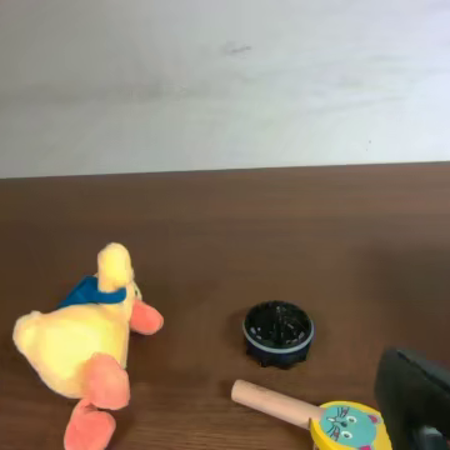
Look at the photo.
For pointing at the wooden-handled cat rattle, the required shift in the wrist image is down.
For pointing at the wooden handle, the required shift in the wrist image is down.
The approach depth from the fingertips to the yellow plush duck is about 13.6 centimeters.
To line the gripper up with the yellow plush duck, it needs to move 7.7 centimeters left.
